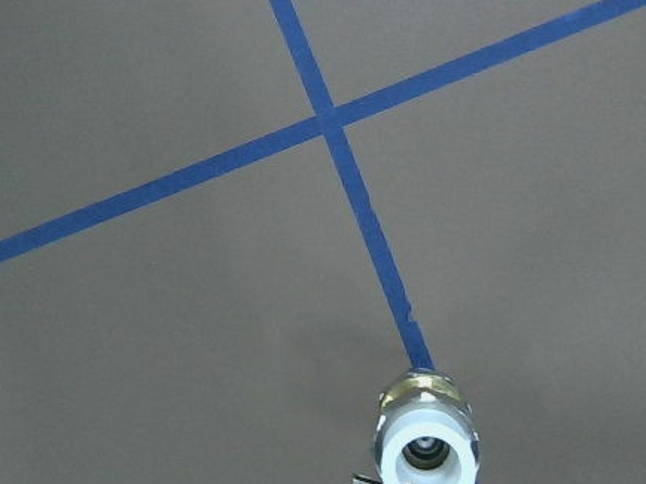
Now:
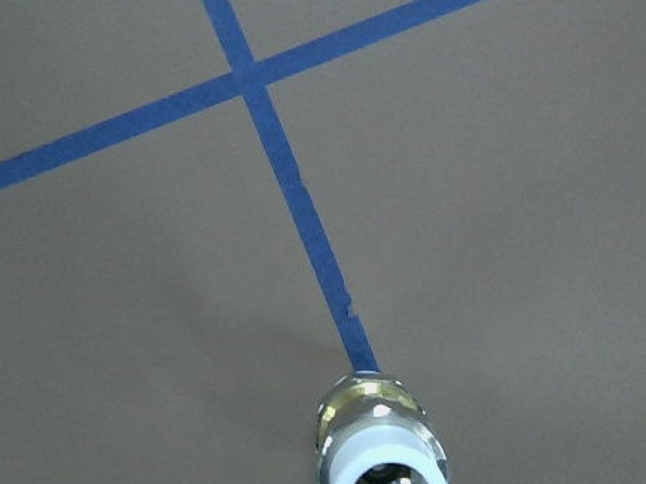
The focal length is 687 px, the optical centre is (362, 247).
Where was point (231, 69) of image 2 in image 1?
[315, 113]
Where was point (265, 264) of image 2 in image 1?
[340, 275]
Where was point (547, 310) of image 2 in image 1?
[583, 321]
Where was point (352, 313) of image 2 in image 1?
[411, 319]
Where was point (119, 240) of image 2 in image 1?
[223, 253]
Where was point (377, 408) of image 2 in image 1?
[423, 395]
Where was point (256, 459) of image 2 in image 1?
[329, 437]
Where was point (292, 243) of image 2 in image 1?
[362, 258]
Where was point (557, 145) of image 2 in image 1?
[594, 176]
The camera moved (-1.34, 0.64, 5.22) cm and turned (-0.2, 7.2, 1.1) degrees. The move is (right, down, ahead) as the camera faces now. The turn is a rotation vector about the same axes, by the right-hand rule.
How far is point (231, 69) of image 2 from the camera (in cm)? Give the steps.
Same point in image 1: (315, 113)
Lens distortion: small
With the camera's turn undone = (315, 113) rotated by (0.2, -7.2, -1.1) degrees = (224, 110)
Shift in y = 110 - 69 = 41 px
Pixels from centre = 110 - 247 = -137 px
Depth = (focal length * move down - pixels from centre * move ahead) / shift = (687 * 0.64 - (-137) * 5.22) / 41 = (439.68 - (-715.14)) / 41 = 1154.82 / 41 = 28.2 cm
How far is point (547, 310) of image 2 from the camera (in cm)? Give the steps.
Same point in image 1: (583, 321)
Lens distortion: small
With the camera's turn undone = (583, 321) rotated by (0.2, -7.2, -1.1) degrees = (492, 313)
Shift in x = 492 - 547 = -55 px
Pixels from centre = 492 - 362 = 130 px
Depth = (focal length * move right - pixels from centre * move ahead) / shift = (687 * (-1.34) - 130 * 5.22) / (-55) = (-920.58 - 678.6) / (-55) = -1599.18 / (-55) = 29.1 cm
